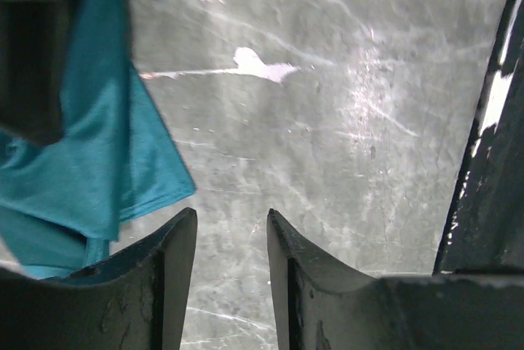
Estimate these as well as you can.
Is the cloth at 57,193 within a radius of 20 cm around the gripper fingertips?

yes

